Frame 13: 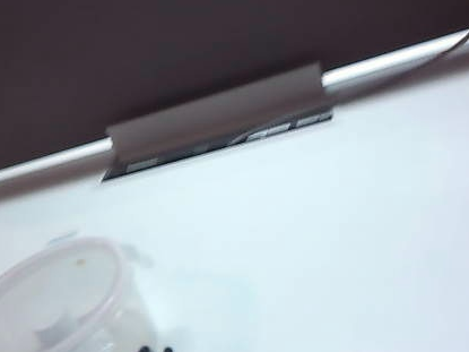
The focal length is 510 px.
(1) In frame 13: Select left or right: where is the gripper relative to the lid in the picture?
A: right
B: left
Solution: A
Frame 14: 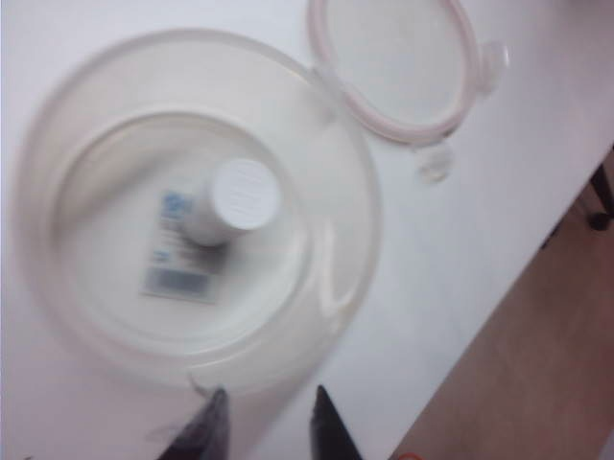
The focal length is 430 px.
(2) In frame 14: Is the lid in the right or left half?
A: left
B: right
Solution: B
